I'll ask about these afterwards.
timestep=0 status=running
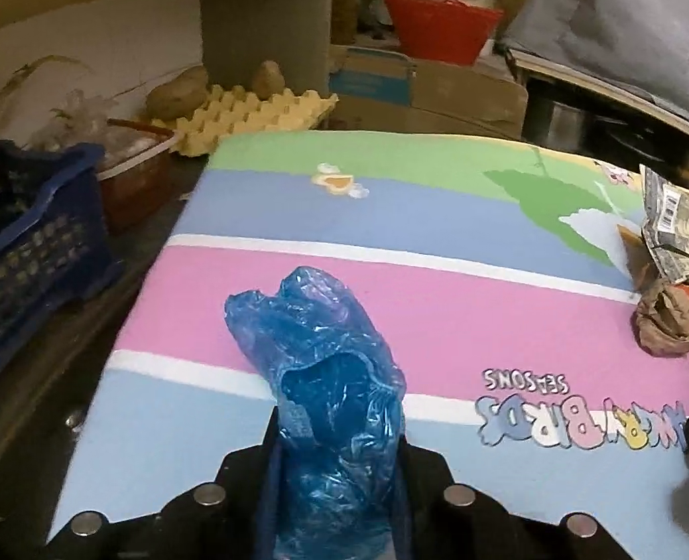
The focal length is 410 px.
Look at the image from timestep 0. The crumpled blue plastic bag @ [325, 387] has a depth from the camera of 10.4 cm.
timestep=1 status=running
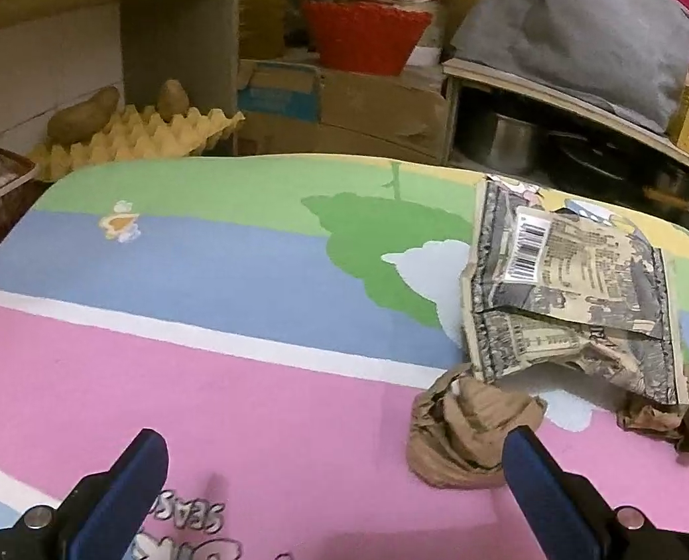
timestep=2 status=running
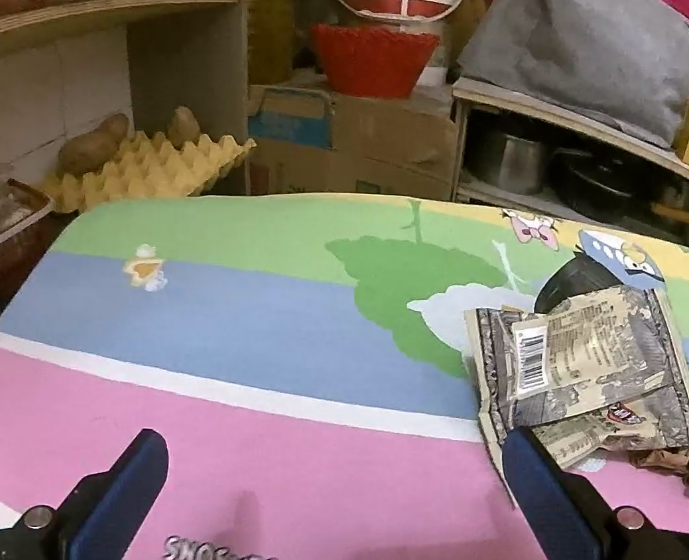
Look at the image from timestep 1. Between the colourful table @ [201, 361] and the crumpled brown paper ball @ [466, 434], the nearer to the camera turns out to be the crumpled brown paper ball.
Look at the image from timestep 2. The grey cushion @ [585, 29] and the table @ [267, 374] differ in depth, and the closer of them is the table.
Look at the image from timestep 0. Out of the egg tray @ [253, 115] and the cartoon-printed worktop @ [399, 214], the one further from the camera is the egg tray.
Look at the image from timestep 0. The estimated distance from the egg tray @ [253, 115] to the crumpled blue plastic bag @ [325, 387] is 58.1 cm.
